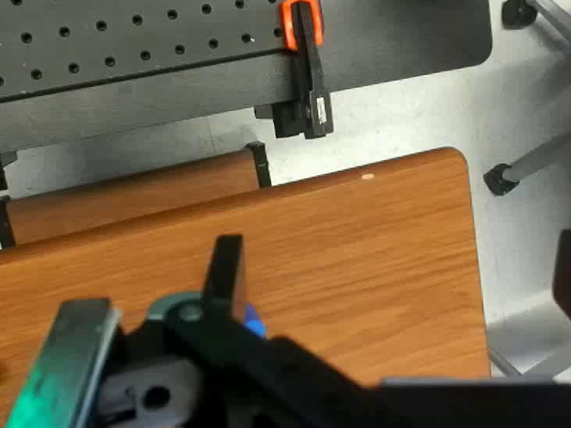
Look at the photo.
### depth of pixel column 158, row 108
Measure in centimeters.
43.0

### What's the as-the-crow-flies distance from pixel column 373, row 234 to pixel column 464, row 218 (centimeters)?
8.7

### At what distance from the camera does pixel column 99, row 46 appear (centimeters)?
41.0

